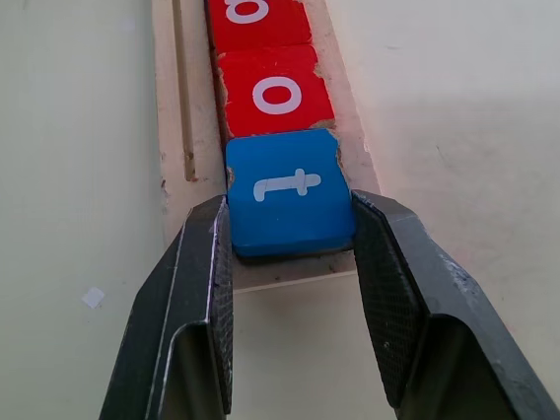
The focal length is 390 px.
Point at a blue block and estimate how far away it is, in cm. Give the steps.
Location: (288, 192)
Edge pixels: (282, 134), (295, 253)
Size in pixels = sqrt((295 - 282)^2 + (253 - 134)^2) = 120 px
Physical size ≈ 3.2 cm
Depth = focal length * physical size / size in pixels = 390 * 3.2 / 120 = 10.4 cm
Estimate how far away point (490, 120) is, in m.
0.122
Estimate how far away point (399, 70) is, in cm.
12.9
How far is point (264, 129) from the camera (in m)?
0.106
